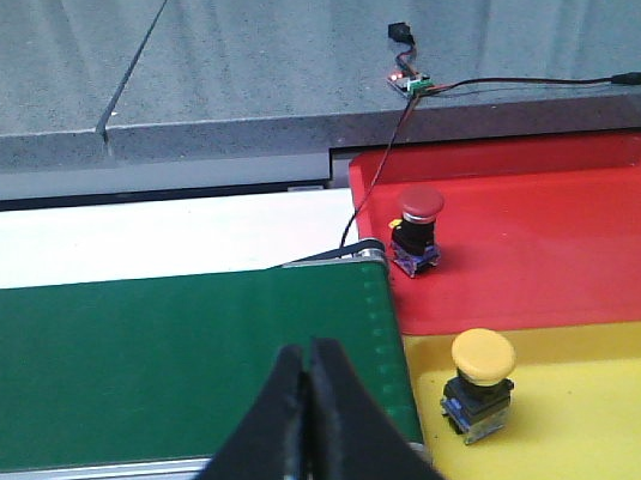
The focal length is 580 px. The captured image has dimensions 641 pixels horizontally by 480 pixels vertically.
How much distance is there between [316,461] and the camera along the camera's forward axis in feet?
0.317

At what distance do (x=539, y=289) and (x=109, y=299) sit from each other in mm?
344

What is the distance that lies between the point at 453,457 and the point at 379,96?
1.140ft

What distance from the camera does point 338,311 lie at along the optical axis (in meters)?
0.402

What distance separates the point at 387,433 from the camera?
0.268ft

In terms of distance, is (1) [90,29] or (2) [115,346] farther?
(1) [90,29]

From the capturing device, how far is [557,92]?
0.567m

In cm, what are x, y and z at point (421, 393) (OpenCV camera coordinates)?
(7.2, 11.0, 42.8)

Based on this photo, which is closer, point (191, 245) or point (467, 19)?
point (191, 245)

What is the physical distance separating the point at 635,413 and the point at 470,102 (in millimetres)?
302

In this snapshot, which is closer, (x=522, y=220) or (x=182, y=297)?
(x=182, y=297)

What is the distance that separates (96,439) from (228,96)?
1.233 feet

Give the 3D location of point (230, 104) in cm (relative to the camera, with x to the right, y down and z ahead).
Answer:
(-9.1, -13.7, 59.1)

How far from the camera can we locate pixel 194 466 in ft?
1.085

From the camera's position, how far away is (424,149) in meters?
0.603

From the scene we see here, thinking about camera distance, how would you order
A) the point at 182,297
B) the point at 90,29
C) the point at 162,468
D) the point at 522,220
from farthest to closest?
the point at 90,29 > the point at 522,220 > the point at 182,297 > the point at 162,468

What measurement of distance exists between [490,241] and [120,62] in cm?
46.7

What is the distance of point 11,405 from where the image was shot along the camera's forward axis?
0.361m

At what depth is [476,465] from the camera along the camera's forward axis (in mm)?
386

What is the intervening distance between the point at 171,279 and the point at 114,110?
0.248 meters

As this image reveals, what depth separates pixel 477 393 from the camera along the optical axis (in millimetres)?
369

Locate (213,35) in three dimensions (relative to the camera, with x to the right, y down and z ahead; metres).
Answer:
(-0.135, -0.259, 0.737)

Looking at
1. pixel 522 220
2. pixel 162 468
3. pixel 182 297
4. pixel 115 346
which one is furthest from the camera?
pixel 522 220
